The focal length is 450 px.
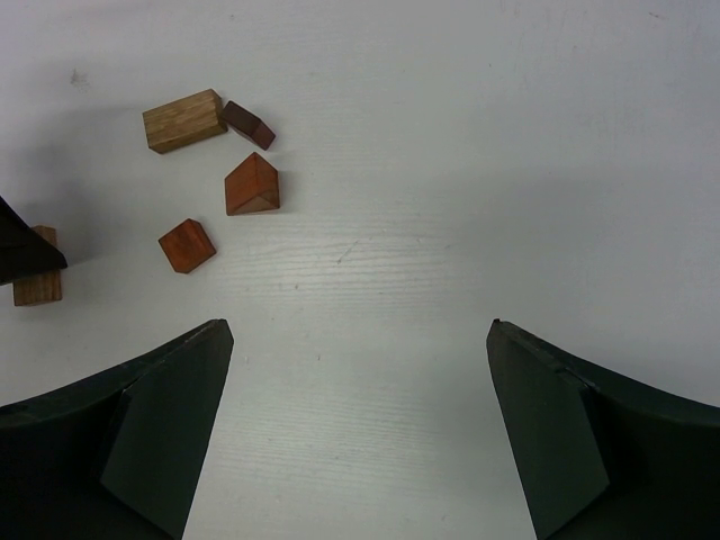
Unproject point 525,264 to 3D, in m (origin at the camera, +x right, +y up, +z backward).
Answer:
(0.111, 0.002, -0.288)

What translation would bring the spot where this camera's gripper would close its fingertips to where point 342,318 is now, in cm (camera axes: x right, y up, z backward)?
(-0.9, -1.4, -15.6)

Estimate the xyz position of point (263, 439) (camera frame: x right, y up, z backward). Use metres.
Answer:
(-0.064, -0.119, -0.307)

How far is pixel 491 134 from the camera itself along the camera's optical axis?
0.984 feet

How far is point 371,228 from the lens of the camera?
308mm

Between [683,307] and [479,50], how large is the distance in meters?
0.214

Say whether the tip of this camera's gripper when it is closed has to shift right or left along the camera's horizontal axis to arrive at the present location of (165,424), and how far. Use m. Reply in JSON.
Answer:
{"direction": "left", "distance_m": 0.044}

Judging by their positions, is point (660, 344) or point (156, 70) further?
point (156, 70)

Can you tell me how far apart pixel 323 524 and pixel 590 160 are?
0.980 feet

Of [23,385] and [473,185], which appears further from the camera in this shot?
[23,385]

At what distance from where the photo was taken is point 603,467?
0.076 meters

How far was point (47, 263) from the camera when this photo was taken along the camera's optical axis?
0.326 metres

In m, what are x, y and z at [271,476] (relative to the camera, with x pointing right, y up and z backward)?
(-0.058, -0.143, -0.303)

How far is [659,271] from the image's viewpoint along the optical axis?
10.77 inches

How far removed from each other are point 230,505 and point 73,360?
0.537 ft

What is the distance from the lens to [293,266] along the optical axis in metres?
0.315

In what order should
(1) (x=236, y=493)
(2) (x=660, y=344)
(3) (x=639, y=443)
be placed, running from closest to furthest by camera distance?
(3) (x=639, y=443)
(2) (x=660, y=344)
(1) (x=236, y=493)

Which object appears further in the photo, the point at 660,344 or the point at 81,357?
the point at 81,357

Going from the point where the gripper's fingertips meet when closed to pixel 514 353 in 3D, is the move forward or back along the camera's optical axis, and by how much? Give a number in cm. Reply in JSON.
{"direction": "back", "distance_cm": 2.9}

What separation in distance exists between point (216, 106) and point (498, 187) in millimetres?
210

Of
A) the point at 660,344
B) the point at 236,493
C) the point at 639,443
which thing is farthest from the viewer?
the point at 236,493

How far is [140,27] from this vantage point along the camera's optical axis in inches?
14.06

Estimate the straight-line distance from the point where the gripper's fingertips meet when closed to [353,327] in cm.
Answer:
15.6

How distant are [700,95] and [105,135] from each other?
427 millimetres

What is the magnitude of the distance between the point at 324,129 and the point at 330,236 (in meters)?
0.079

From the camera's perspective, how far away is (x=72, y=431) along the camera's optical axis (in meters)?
0.069

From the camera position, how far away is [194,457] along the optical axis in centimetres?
11.7
